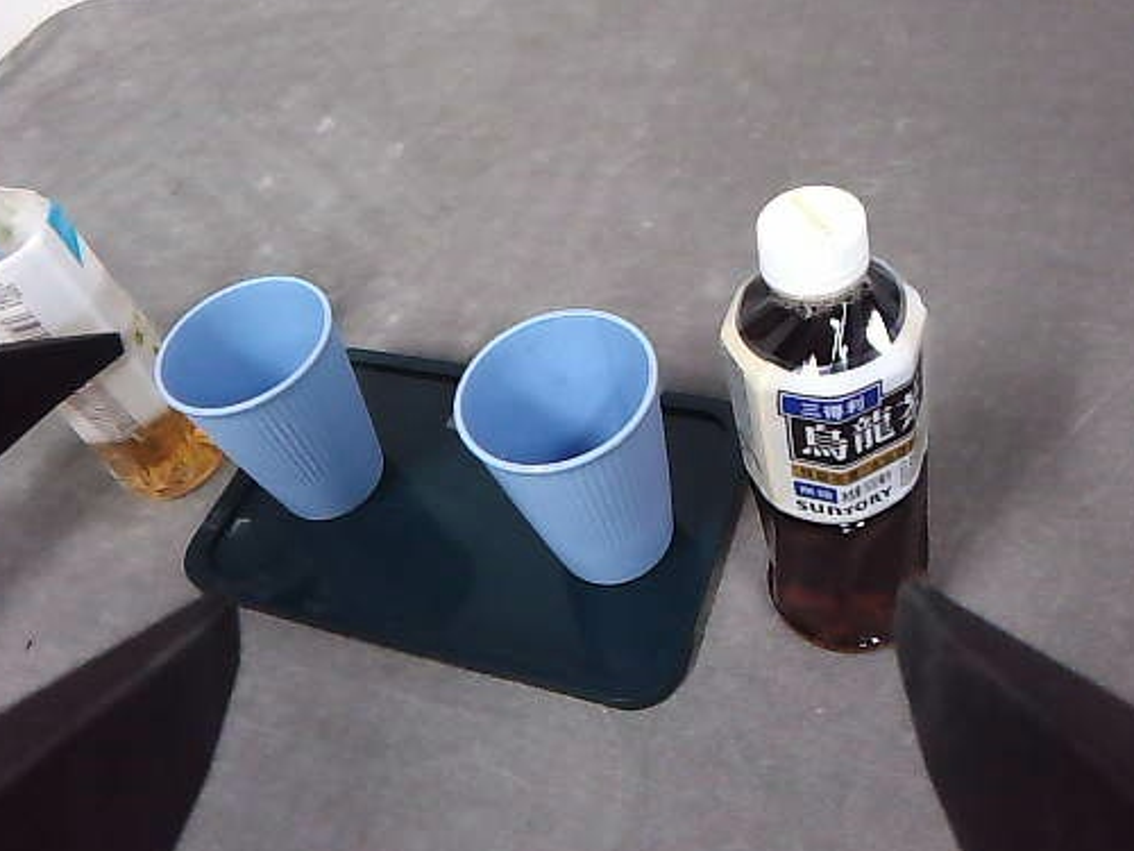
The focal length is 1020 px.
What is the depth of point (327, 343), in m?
0.46
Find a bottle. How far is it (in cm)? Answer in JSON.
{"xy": [824, 330], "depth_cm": 29.7}
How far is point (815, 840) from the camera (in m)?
0.38
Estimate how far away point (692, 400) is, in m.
0.51
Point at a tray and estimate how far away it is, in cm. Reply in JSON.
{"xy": [436, 570], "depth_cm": 48.4}
